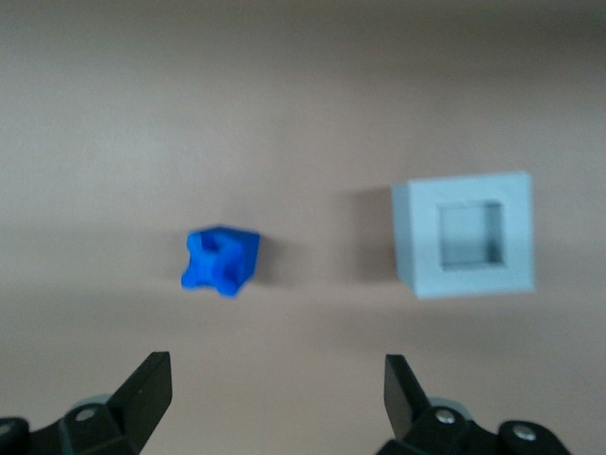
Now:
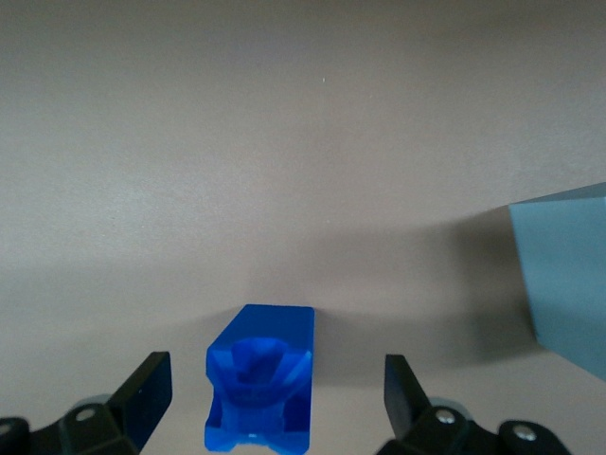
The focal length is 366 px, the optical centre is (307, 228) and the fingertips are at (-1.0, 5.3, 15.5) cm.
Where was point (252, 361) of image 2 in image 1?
[212, 244]
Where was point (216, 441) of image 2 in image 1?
[188, 279]
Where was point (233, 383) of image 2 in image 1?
[200, 250]
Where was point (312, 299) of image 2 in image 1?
[259, 226]
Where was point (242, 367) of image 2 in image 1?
[206, 246]
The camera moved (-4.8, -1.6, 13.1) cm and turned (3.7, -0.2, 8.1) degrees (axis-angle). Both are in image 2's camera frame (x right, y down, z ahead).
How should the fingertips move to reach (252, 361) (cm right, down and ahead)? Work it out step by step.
Match in image 1: (212, 244)
Lens distortion: small
Corrected for the turn = (212, 244) rotated by (-3.7, 0.2, -8.1) degrees = (218, 281)
Disparity in y = 281 - 361 = -80 px
Pixels from centre = 281 - 228 = 53 px
Depth = (focal length · move down - pixels from centre · move ahead) / disparity = (366 · (-1.6) - 53 · 13.1) / (-80) = (-585.6 - 694.3) / (-80) = -1279.9 / (-80) = 16.0 cm
Right of the camera = (x - centre x) · depth / focal length = (252 - 307) · 16.0 / 366 = -2.4 cm
Down from the camera = (y - centre y) · depth / focal length = (361 - 228) · 16.0 / 366 = 5.8 cm
Offset = (right, down, depth) - fingertips = (-2.4, 5.8, 16.0) - (-1.0, 5.3, 15.5) = (-1.4, 0.5, 0.5) cm
Between the fingers? yes
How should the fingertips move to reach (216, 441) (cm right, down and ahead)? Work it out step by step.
Match in image 1: (188, 279)
Lens distortion: small
Corrected for the turn = (188, 279) rotated by (-3.7, 0.2, -8.1) degrees = (198, 320)
Disparity in y = 320 - 441 = -121 px
Pixels from centre = 320 - 228 = 92 px
Depth = (focal length · move down - pixels from centre · move ahead) / disparity = (366 · (-1.6) - 92 · 13.1) / (-121) = (-585.6 - 1205.2) / (-121) = -1790.8 / (-121) = 14.8 cm
Right of the camera = (x - centre x) · depth / focal length = (216 - 307) · 14.8 / 366 = -3.7 cm
Down from the camera = (y - centre y) · depth / focal length = (441 - 228) · 14.8 / 366 = 8.6 cm
Offset = (right, down, depth) - fingertips = (-3.7, 8.6, 14.8) - (-1.0, 5.3, 15.5) = (-2.7, 3.3, -0.7) cm
Between the fingers? no
